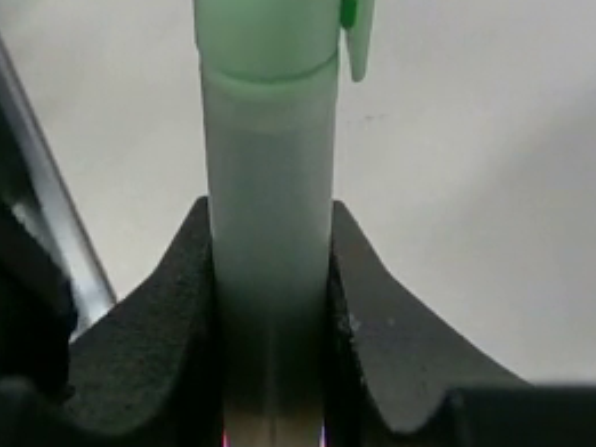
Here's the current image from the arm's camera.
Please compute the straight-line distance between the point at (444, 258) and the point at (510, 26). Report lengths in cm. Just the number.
8.9
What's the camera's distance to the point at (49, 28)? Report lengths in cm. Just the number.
40.2
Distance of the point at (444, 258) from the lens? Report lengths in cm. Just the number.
31.5
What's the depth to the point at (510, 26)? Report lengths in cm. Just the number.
32.3
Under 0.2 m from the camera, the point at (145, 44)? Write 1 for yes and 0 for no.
0
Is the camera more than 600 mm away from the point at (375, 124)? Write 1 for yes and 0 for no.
0
